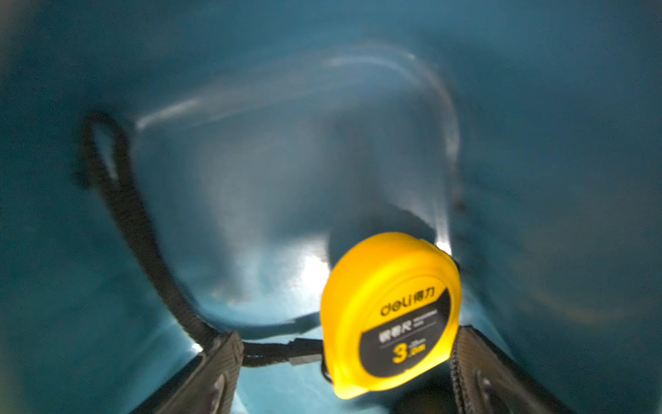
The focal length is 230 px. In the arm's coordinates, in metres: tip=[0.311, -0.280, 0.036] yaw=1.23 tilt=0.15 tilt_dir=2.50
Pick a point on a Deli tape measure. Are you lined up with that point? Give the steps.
Deli tape measure: at (389, 312)
Spot straight below the gripper: (339, 338)
Gap right in the image ~ 0.018 m
Gap up in the image ~ 0.018 m
Image right, in the arm's axes = (cos(yaw), sin(yaw)) = (cos(1.23), sin(1.23)) = (0.334, 0.942)
Image up, in the arm's axes = (-sin(yaw), cos(yaw)) = (-0.942, 0.334)
Move = gap right * image right + gap up * image up = 0.018 * (0.334, 0.942) + 0.018 * (-0.942, 0.334) = (-0.011, 0.023) m
Goal = tip + move = (0.311, -0.280) + (-0.011, 0.023) = (0.300, -0.257) m
Distance to move = sqrt((-0.011)**2 + 0.023**2) = 0.025 m
Lined up (within 0.02 m)? 0.025 >= 0.02, so no
